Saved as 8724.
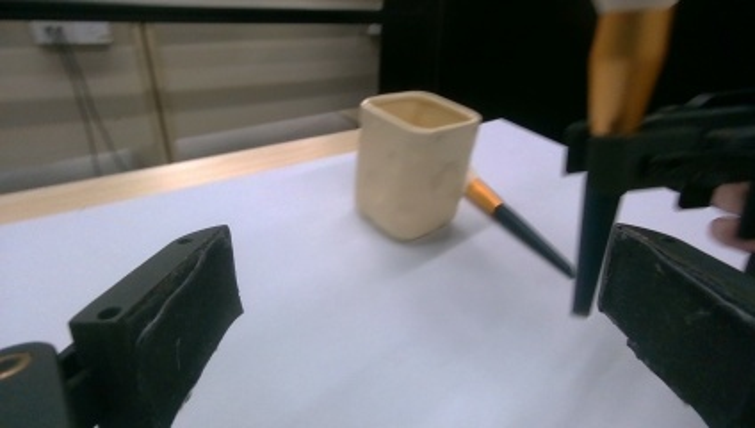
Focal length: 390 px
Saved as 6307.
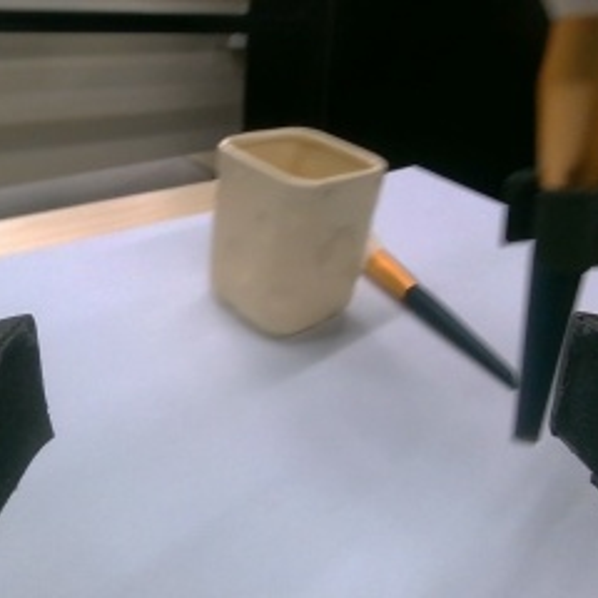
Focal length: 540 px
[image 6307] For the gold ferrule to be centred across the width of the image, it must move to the left.
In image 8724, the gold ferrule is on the right.
